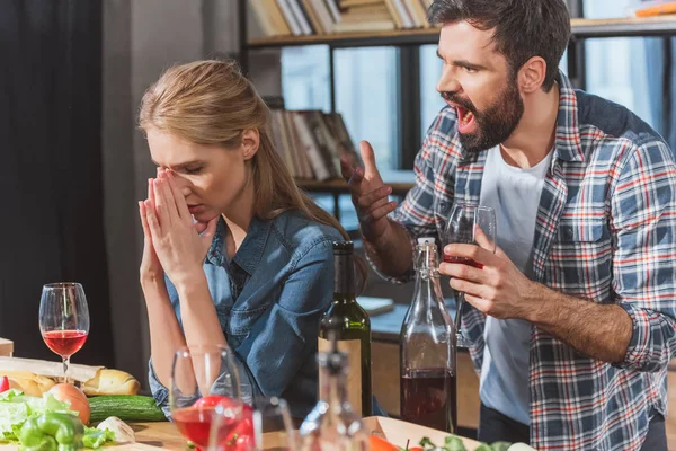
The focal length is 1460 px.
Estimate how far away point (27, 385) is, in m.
2.341
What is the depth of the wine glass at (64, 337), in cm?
234.9
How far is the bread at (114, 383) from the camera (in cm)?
244.8
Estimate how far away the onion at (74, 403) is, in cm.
221.0
